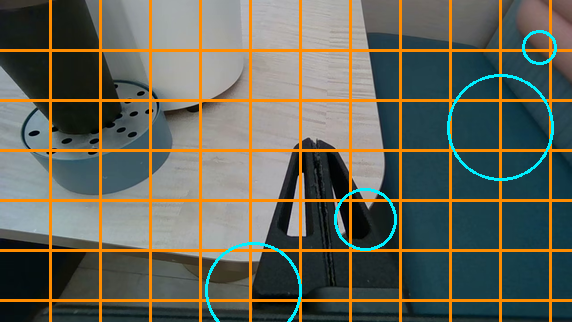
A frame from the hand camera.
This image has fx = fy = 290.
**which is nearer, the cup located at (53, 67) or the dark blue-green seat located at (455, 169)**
The cup.

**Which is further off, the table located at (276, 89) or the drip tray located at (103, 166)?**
The table.

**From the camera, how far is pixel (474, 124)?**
31.8 in.

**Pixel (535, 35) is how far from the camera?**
35.7 in.

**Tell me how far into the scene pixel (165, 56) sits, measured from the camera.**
11.5 in.

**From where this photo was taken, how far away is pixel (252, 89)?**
15.5 in.

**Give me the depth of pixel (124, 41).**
10.9 in.

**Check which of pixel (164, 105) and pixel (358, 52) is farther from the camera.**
Pixel (358, 52).

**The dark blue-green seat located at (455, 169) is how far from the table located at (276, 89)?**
20.9 in.

